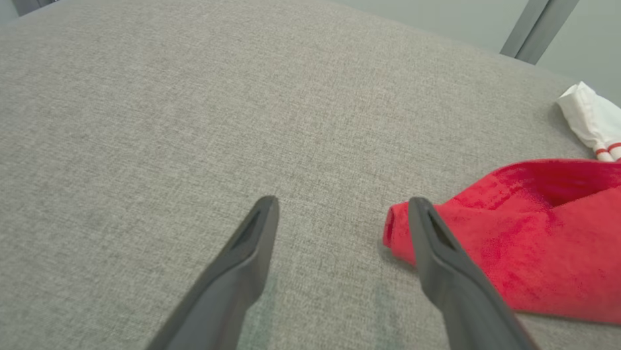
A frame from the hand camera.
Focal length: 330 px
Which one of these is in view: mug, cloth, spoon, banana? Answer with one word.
Cloth
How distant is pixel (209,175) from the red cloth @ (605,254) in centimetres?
about 17.6 cm
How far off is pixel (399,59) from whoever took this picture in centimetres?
about 26.8 cm
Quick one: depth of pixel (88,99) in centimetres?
about 18.9 cm
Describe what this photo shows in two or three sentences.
Two dark gripper fingers reach over a wide grey textured surface. A piece of red cloth lies on the right, partly behind one finger and running out of the frame. Beyond it, at the right edge, is a white fabric item with red stripes.
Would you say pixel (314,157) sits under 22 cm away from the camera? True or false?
true
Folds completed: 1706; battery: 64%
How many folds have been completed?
1706 folds
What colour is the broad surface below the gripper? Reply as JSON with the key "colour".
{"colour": "grey"}
